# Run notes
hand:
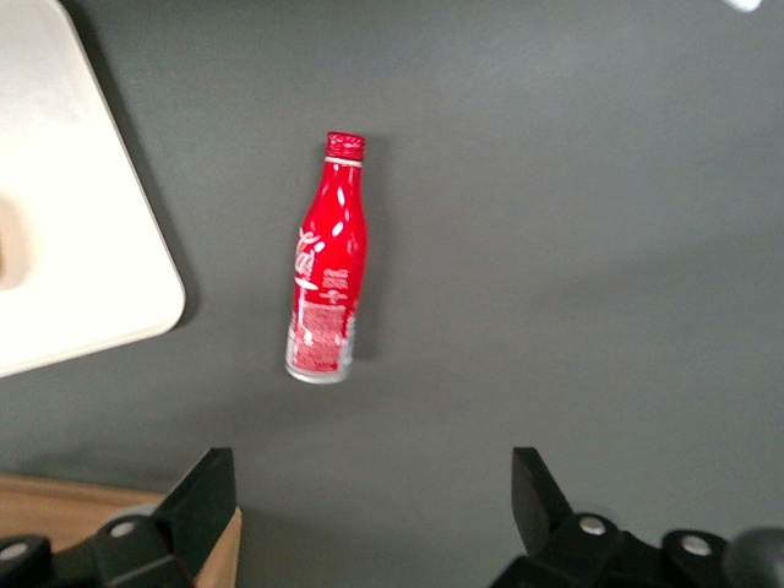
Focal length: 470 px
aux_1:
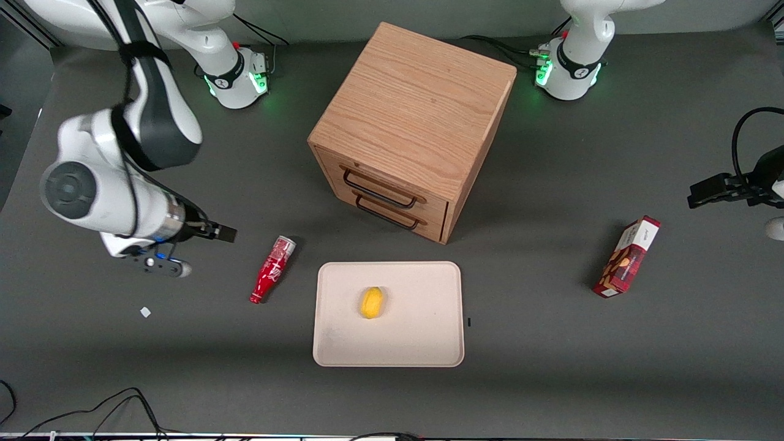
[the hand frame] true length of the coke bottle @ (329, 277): 18 centimetres
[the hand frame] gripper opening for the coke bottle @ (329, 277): 5 centimetres
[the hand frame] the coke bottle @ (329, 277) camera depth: 33 centimetres
